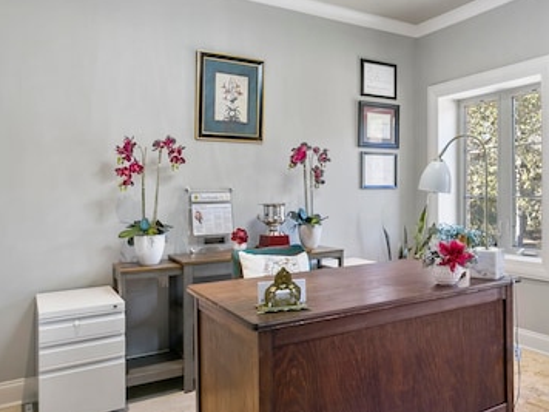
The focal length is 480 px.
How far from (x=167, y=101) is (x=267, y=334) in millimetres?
2265

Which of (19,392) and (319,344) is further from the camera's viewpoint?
(19,392)

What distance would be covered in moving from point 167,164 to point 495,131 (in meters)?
2.61

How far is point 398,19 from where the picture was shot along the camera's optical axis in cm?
416

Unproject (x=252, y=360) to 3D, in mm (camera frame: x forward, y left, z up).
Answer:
(1550, 63, -486)

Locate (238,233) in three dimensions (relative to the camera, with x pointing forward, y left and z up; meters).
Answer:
(3.28, 0.23, -0.18)

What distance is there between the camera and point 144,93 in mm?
3288

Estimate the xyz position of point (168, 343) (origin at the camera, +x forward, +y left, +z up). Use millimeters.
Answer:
(3390, 696, -927)

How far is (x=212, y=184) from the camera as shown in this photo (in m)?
3.52

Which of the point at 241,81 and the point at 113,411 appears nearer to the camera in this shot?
the point at 113,411

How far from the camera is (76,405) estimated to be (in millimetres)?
2638

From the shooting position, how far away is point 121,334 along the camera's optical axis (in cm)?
275

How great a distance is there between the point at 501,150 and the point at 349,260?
1.54m

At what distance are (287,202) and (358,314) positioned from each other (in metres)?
2.18

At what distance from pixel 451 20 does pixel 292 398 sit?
11.6 feet

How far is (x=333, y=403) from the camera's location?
64.5 inches

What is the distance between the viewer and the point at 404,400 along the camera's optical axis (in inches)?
69.8

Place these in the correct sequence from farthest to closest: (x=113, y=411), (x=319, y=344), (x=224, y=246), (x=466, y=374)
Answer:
1. (x=224, y=246)
2. (x=113, y=411)
3. (x=466, y=374)
4. (x=319, y=344)

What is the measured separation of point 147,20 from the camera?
3293 mm

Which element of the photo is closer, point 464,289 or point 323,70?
point 464,289

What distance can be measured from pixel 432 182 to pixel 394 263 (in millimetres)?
472

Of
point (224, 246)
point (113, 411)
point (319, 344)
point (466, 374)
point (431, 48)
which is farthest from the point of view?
point (431, 48)

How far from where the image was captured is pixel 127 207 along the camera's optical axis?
325 centimetres
